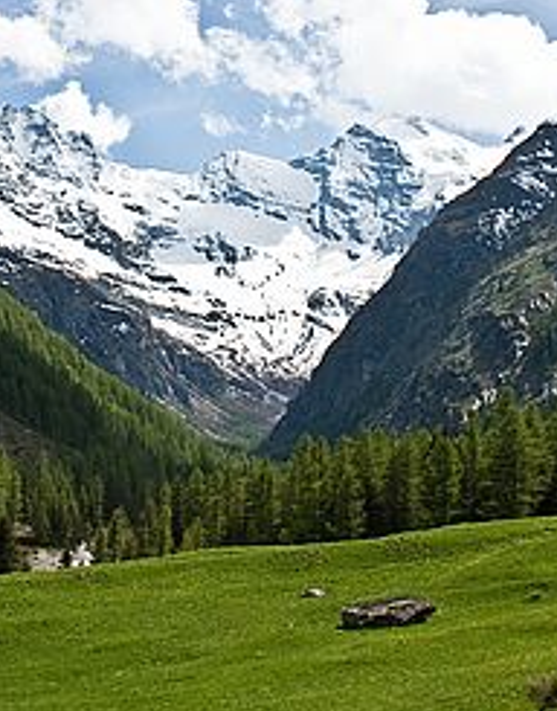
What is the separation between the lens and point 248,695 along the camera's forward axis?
6940 centimetres

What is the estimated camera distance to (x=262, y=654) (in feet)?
259

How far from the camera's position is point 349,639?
79.5 m

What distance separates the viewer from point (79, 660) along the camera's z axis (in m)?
83.4

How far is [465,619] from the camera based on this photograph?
80.9 meters

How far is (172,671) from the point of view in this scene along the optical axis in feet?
254

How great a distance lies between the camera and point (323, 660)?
245 feet

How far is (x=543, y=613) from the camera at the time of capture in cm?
7838
